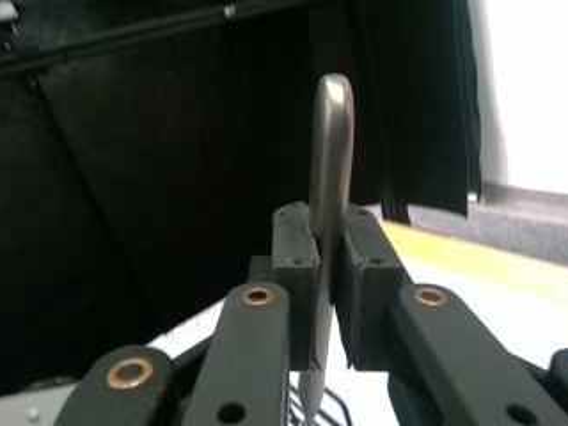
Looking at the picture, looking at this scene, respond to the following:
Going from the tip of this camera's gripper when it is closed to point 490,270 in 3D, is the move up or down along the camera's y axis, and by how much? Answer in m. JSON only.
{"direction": "down", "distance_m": 0.063}

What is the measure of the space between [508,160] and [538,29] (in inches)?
22.12

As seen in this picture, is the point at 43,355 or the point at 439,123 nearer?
the point at 43,355

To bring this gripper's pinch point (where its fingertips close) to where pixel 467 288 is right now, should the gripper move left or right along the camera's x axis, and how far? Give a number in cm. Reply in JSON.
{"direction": "right", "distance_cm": 19.7}

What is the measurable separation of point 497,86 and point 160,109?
142.1cm

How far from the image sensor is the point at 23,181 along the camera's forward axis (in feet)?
3.184

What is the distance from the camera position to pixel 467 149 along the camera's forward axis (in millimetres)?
1348

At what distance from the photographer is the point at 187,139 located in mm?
1193

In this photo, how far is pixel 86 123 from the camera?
1.016 m

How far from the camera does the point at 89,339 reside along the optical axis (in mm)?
1149

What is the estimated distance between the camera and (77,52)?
3.052 ft

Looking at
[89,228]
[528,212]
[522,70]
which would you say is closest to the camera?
[89,228]

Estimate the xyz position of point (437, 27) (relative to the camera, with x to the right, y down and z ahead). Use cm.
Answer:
(48.7, -58.8, 121.2)

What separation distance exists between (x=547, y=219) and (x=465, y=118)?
0.691 m

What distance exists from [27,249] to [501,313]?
1.085 m

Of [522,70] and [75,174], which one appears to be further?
[522,70]

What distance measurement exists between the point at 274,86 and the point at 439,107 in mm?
577

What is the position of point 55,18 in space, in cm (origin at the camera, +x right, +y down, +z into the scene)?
(-54.9, -46.8, 92.4)

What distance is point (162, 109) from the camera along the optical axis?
3.694ft

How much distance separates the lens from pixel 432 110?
1.345 metres

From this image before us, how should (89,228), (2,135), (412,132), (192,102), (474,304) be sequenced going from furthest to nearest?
(412,132)
(192,102)
(89,228)
(2,135)
(474,304)

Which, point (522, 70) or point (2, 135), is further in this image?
point (522, 70)

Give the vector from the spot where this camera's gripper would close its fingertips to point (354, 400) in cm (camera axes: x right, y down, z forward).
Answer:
(5.3, 16.0, 23.1)

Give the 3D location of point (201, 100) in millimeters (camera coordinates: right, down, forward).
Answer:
(-255, -349, 1193)

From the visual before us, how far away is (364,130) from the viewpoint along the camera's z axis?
153.0 cm

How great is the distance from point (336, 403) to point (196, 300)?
3.458 feet

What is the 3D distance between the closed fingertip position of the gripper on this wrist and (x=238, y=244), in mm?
1295
